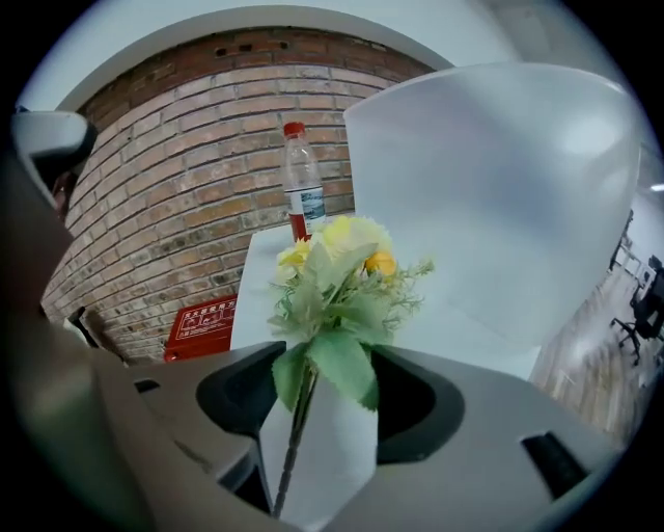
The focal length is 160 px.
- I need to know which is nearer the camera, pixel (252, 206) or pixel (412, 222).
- Between pixel (412, 222) and pixel (252, 206), the nearer to the camera turns out to be pixel (412, 222).
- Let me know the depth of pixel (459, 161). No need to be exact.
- The z-distance from the camera to pixel (459, 161) is 4 in.
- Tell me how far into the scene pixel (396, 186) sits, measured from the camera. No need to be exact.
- The image puts pixel (396, 186) at a depth of 7 in.
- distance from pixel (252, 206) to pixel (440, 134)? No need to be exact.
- The distance separating pixel (252, 206) and pixel (440, 134) is roughly 19 in.
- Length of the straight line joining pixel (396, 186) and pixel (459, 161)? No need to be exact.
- The distance of pixel (396, 186) from pixel (459, 161) is about 3 in.
